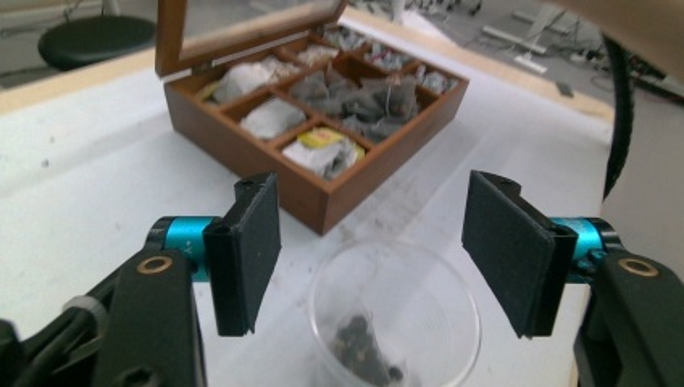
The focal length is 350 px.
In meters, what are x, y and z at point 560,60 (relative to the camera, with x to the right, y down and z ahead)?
(1.515, -0.924, 2.411)

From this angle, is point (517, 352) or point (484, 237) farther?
point (517, 352)

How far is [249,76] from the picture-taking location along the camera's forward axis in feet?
1.082

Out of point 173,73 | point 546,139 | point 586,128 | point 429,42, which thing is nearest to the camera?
point 173,73

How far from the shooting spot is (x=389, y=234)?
11.35 inches

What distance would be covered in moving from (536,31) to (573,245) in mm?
2928

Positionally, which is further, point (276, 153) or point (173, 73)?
point (173, 73)

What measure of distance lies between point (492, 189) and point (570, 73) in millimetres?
2728

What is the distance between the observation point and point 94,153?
0.306m

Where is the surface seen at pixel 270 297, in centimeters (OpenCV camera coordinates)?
(-4.8, 7.0, 23.6)

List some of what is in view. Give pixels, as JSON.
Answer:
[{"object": "cup", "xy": [396, 315]}]

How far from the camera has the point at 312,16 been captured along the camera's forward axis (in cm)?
41.6

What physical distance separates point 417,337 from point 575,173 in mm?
319

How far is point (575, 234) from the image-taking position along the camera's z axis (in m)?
0.073

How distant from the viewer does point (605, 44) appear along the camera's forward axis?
383 millimetres

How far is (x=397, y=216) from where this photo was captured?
0.995ft

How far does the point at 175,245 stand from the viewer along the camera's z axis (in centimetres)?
8.2

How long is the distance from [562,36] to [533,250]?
332.3 centimetres
